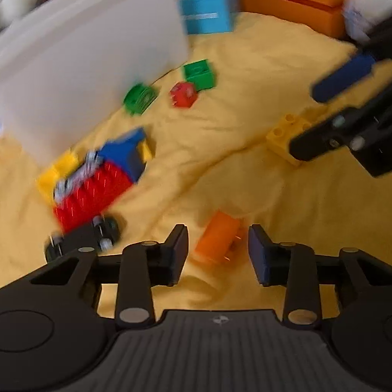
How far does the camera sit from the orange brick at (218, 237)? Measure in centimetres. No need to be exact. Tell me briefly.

The depth of the orange brick at (218, 237) is 18cm.

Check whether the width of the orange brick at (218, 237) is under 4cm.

Yes.

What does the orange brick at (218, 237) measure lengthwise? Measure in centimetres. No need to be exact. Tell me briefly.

Measured along its longest side, the orange brick at (218, 237) is about 4cm.

